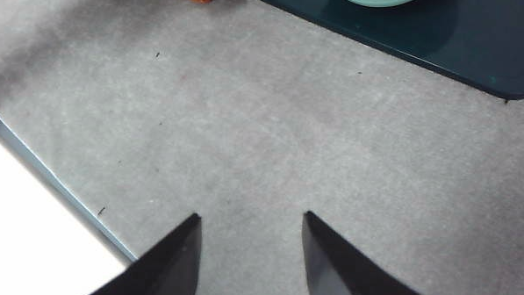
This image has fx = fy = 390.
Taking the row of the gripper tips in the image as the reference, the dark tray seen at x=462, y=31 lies above it.
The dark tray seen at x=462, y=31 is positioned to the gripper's right.
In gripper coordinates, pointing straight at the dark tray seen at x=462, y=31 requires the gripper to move up.
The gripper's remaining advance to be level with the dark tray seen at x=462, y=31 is 206 mm.
